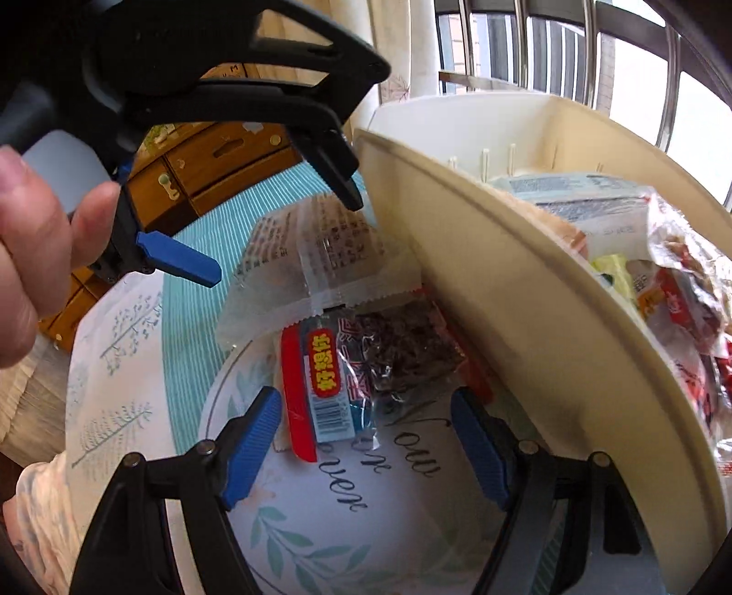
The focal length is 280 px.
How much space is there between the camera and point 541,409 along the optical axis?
3.71 inches

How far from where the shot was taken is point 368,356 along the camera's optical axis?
0.117 metres

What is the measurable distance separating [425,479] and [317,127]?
0.146 m

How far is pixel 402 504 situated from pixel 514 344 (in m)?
0.083

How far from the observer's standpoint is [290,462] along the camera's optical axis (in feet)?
0.396

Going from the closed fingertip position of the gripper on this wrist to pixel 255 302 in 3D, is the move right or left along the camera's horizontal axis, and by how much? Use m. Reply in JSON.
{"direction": "left", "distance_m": 0.053}

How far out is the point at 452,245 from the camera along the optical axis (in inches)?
3.98

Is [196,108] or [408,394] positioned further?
[408,394]

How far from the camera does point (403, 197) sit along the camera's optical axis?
0.385 feet

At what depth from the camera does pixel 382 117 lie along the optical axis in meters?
0.141

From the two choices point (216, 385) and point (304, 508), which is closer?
point (304, 508)

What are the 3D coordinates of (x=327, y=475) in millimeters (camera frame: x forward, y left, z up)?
(115, 19, -75)

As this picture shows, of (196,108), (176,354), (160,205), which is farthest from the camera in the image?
(160,205)

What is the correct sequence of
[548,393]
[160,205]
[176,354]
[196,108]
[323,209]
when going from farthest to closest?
[160,205] → [176,354] → [323,209] → [548,393] → [196,108]

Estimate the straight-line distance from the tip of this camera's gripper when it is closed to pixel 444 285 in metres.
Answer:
0.062

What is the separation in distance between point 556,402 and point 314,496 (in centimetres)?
11.1

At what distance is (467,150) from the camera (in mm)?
183

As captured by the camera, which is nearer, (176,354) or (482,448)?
(482,448)

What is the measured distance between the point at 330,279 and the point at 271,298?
0.029 meters

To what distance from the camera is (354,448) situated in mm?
121

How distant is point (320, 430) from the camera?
109 mm

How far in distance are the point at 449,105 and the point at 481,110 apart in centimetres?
3.5

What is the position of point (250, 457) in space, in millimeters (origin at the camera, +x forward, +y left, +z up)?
(76, 37, -45)

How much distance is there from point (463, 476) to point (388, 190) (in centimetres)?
13.9

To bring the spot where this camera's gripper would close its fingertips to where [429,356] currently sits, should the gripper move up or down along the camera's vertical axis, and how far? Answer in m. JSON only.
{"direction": "up", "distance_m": 0.019}

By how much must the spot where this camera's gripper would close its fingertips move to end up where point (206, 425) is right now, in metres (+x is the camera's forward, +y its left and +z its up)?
(0.008, 0.097, -0.029)

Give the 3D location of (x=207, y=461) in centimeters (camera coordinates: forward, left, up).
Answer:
(6.2, 4.5, -4.1)
